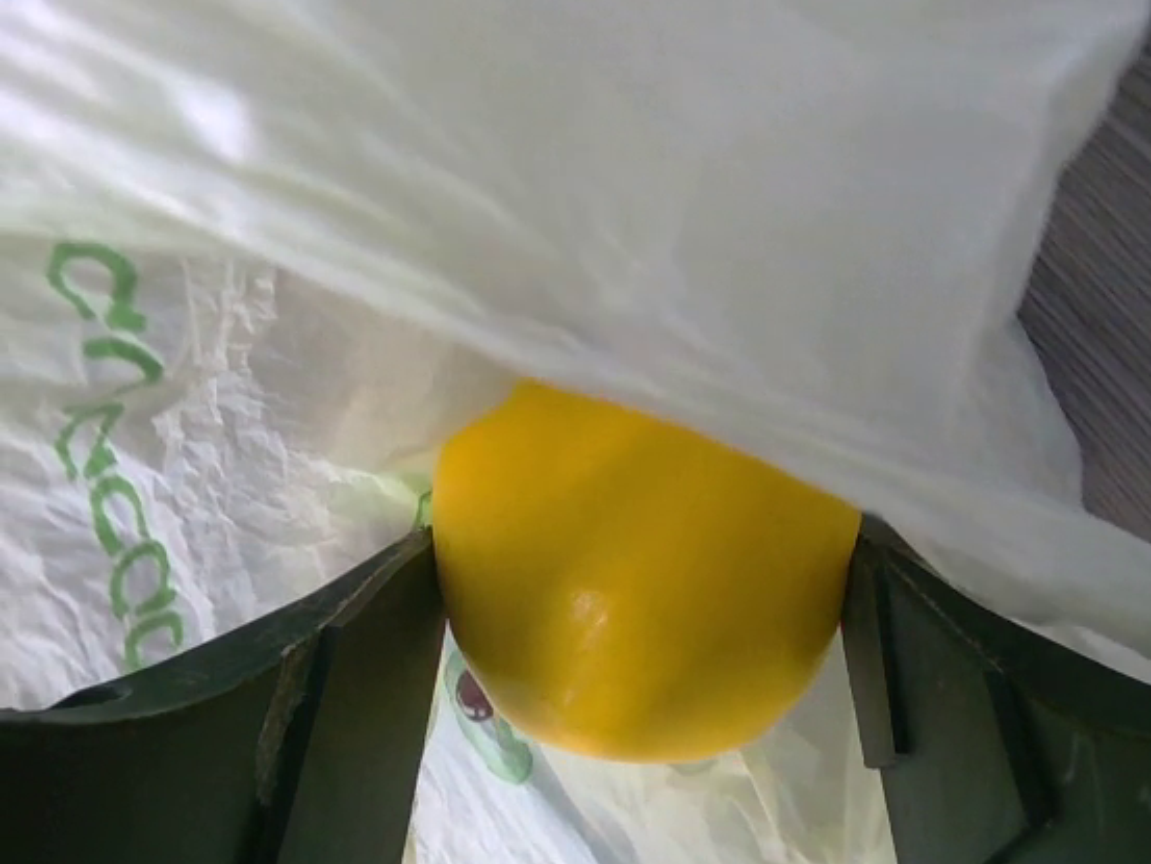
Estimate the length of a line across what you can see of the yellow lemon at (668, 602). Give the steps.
True size ≈ 6.8 cm
Edge pixels: (433, 524), (824, 654)
Apparent size = sqrt((824 - 433)^2 + (654 - 524)^2) = 412 px
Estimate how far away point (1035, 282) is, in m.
0.200
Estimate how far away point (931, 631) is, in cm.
10.2
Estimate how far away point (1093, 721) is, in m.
0.067
